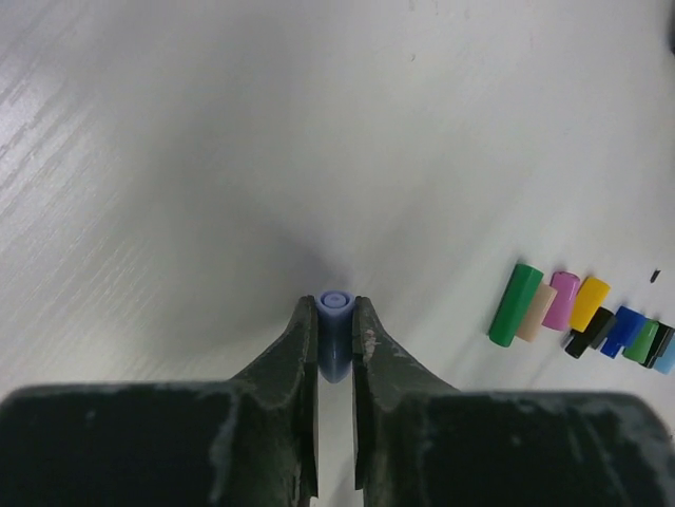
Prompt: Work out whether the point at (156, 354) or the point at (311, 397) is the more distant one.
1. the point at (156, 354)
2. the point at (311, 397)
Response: 1. the point at (156, 354)

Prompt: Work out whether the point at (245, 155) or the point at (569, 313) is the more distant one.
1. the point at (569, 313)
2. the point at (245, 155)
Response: 1. the point at (569, 313)

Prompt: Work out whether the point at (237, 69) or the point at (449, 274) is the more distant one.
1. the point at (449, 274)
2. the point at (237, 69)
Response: 1. the point at (449, 274)

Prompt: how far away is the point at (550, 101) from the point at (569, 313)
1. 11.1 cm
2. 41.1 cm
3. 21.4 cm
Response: 1. 11.1 cm

